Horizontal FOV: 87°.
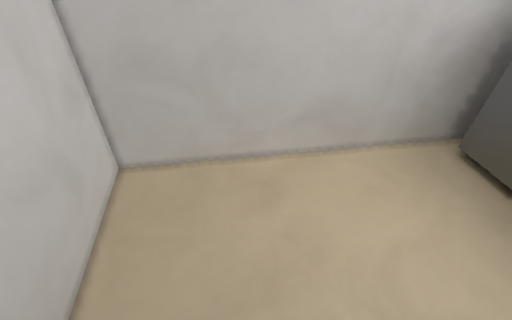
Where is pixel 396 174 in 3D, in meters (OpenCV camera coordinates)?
(0.754, 0.078, 1.444)

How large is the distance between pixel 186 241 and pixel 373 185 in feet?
3.110

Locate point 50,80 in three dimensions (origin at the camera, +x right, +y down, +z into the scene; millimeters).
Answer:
(-676, -262, 885)

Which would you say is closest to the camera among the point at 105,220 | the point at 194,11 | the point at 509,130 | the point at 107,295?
the point at 107,295

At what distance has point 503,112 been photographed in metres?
1.298

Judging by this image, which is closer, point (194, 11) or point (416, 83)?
point (194, 11)

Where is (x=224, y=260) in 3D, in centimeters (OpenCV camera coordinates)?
(-12.1, 38.7, 103.6)

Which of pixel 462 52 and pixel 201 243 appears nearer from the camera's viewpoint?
pixel 201 243

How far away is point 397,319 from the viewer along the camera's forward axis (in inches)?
34.97

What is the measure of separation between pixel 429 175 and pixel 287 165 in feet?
2.495

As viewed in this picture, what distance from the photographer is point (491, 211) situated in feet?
4.130

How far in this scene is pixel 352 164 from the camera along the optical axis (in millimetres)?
1499

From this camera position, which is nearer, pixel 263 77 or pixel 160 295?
pixel 160 295

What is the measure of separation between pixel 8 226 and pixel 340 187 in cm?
124.6

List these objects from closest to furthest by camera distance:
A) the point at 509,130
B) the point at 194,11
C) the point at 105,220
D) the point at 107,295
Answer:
the point at 107,295, the point at 194,11, the point at 105,220, the point at 509,130

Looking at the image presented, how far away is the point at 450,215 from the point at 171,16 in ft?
4.823

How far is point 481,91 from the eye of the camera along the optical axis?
1.515 meters

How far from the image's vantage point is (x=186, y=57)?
3.706 ft

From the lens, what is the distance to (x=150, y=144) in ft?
4.486

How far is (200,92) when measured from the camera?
123.7cm

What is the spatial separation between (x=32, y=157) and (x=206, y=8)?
2.533ft

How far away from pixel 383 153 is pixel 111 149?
1.493 m

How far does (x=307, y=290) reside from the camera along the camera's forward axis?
37.59 inches
